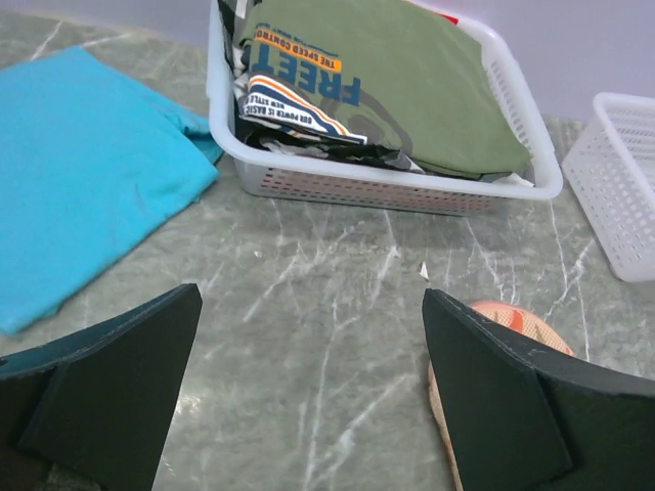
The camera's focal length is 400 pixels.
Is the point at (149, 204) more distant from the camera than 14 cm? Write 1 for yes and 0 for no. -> 1
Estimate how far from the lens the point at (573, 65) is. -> Roughly 56.1 cm
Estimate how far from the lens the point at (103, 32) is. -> Roughly 44.1 cm
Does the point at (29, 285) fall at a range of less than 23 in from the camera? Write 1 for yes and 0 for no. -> 1
